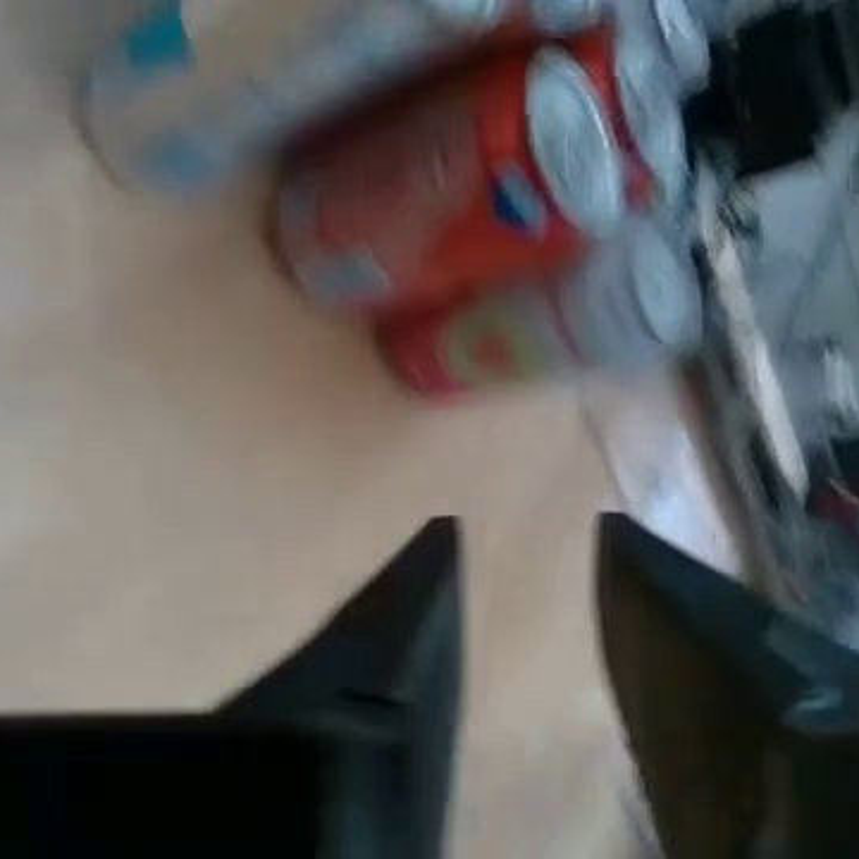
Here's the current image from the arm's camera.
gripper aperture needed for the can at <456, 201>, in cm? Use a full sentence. The width across the can at <456, 201> works out to 6.2 centimeters.
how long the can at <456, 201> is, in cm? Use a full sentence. The span of the can at <456, 201> along its longest direction is 12.4 centimeters.
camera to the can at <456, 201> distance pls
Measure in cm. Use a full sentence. The distance between the lens and the can at <456, 201> is 23.9 centimeters.
